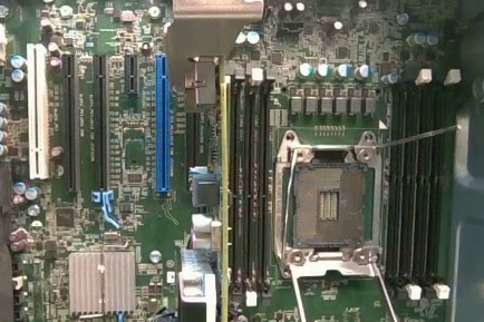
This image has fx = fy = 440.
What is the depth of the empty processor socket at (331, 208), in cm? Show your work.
Physical span ≈ 5.8 cm
Opposite edges: (331, 164), (331, 246)
Span in pixels = 246 - 164 = 82 px
Distance from the camera = focal length * physical span / span in pixels = 440 * 5.8 / 82 = 31.1 cm
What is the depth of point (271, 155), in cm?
30.1
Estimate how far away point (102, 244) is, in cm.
30.1
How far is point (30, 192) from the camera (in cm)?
29.0
